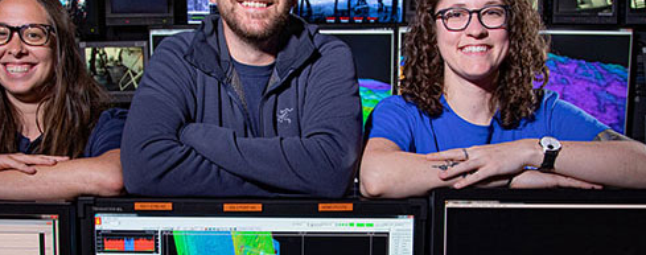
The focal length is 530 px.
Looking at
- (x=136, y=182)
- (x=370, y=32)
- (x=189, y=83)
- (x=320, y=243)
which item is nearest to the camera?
(x=320, y=243)

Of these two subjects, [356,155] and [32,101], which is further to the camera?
[32,101]

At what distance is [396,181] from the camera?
3.62ft

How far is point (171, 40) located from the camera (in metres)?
1.39

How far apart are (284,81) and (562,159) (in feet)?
2.19

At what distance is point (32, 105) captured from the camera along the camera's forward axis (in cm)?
148

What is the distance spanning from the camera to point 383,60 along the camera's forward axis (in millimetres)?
3163

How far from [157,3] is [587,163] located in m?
2.86

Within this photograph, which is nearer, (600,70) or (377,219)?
(377,219)

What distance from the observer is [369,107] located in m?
3.12

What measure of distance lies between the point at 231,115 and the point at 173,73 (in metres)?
0.18

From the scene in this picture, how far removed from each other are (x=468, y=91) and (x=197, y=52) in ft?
2.53

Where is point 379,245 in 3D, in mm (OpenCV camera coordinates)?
(92, 192, 872)

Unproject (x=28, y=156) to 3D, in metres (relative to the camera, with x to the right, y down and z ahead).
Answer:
(-0.66, 0.07, 1.15)

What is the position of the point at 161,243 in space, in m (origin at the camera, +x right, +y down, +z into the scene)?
(-0.26, 0.19, 0.86)

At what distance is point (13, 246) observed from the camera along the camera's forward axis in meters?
0.86

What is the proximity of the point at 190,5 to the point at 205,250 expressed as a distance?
278cm

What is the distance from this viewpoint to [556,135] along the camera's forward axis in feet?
5.03

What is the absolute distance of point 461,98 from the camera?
1.54 metres

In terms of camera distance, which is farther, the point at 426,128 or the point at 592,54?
the point at 592,54

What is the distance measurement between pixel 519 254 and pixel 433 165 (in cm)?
29

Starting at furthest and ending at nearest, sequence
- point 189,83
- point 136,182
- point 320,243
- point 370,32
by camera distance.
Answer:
point 370,32
point 189,83
point 136,182
point 320,243

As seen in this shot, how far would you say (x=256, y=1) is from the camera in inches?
49.7
